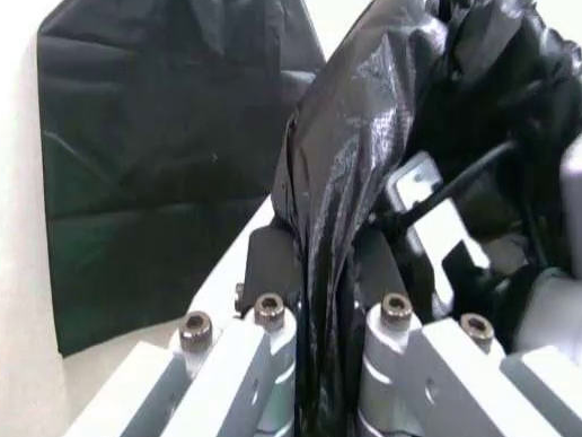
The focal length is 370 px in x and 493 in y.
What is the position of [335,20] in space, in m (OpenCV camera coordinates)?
(0.053, -0.177, 0.441)

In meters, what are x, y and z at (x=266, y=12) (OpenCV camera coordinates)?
(-0.025, -0.157, 0.373)

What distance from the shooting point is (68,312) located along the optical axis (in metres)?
0.350

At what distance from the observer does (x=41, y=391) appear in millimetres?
394

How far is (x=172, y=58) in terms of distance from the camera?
335 mm

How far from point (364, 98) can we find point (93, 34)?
0.282 metres

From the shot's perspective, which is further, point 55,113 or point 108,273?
point 108,273

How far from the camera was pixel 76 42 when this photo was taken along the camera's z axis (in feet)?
0.963

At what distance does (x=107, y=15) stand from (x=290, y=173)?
0.268m

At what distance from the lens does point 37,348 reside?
1.227 ft

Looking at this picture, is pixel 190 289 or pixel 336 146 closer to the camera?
pixel 336 146

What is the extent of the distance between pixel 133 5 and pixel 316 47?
206 mm

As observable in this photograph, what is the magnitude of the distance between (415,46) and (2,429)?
49.5cm

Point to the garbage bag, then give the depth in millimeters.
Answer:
[415,73], 109 millimeters

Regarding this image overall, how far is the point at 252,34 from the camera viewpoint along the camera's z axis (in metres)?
0.370

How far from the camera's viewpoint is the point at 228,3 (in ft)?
1.138

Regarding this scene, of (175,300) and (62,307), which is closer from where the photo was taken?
(62,307)

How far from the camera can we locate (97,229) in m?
0.346
